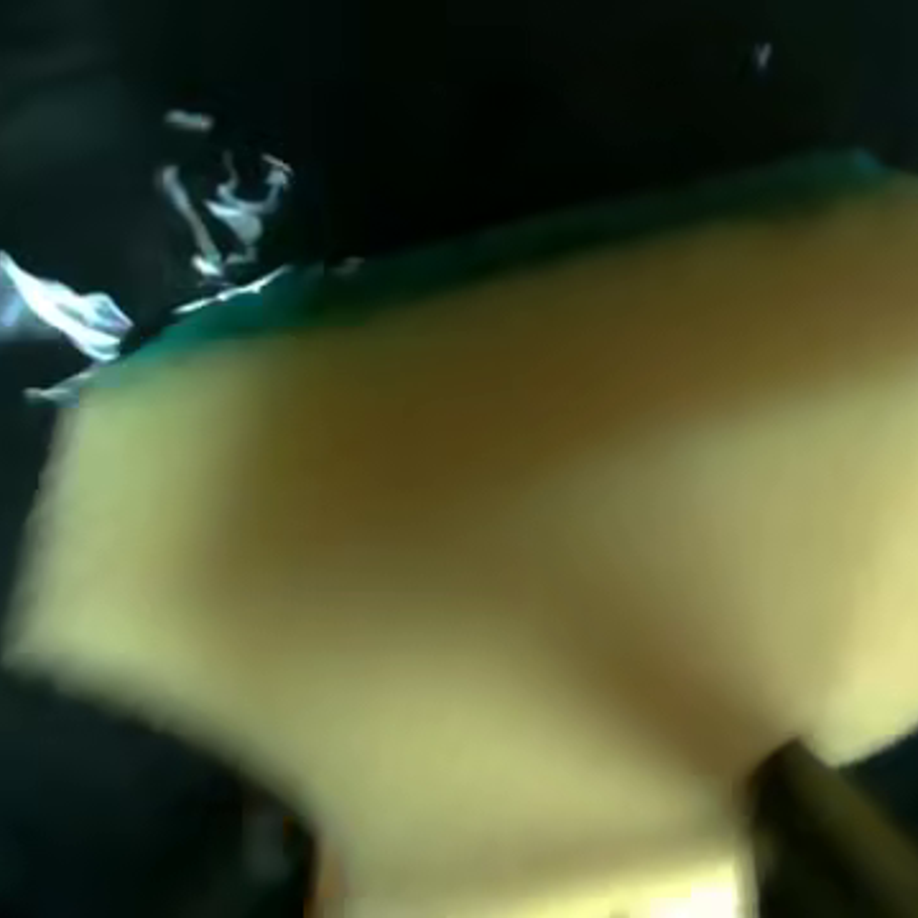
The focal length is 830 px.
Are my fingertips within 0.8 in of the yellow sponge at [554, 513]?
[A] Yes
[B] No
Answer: [B] No
